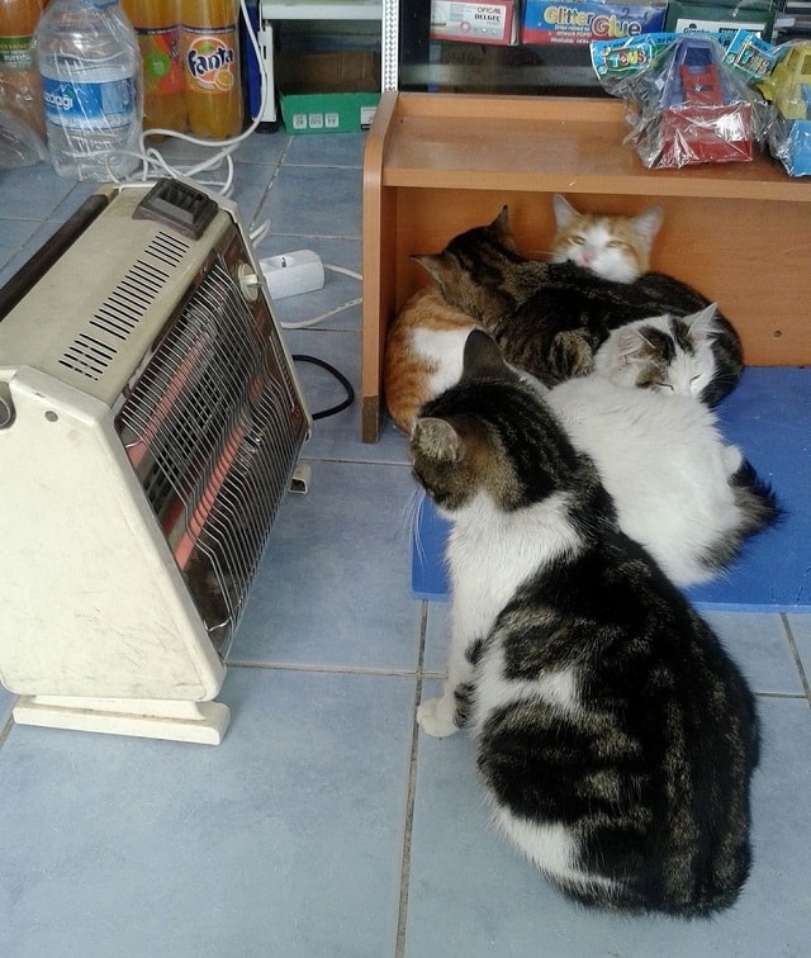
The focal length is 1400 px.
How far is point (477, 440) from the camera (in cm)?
141.1
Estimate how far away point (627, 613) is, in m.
1.363
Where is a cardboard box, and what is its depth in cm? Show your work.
Location: (327, 90)
Endpoints: (279, 91), (379, 89)
Span in the image = sqrt((379 - 279)^2 + (91 - 89)^2) = 100 px
Real span: about 18.8 cm
Distance from the camera = focal length * real span / span in the image = 1400 * 18.8 / 100 = 263.2 cm
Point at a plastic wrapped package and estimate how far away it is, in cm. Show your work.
Location: (682, 99)
Endpoints: (592, 44), (758, 143)
Span in the image = sqrt((758 - 592)^2 + (143 - 44)^2) = 193 px
Real span: about 24.2 cm
Distance from the camera = focal length * real span / span in the image = 1400 * 24.2 / 193 = 175.5 cm
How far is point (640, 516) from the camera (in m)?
1.570
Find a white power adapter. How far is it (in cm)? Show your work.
Location: (293, 273)
Endpoints: (265, 278), (323, 269)
Span in the image = sqrt((323 - 265)^2 + (278 - 269)^2) = 59 px
Real span: about 8.8 cm
Distance from the camera = focal length * real span / span in the image = 1400 * 8.8 / 59 = 208.8 cm
